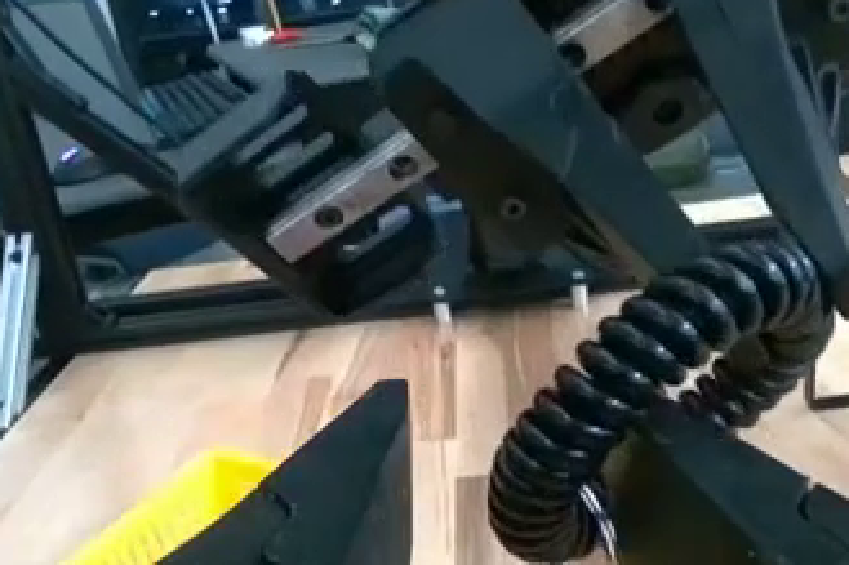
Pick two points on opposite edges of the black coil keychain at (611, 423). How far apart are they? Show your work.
True span ≈ 5.0 cm
Edges: (490, 520), (813, 263)
Apparent span = √((813 - 490)² + (520 - 263)²) = 413 px
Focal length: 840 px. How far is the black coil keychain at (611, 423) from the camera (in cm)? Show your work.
Depth = focal length · true span / apparent span = 840 · 5.0 / 413 = 10.2 cm
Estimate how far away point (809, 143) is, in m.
0.110
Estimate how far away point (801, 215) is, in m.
0.107
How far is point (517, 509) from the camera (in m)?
0.102
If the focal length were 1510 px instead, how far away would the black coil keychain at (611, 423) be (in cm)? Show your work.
Depth = focal length · true span / apparent span = 1510 · 5.0 / 413 = 18.3 cm
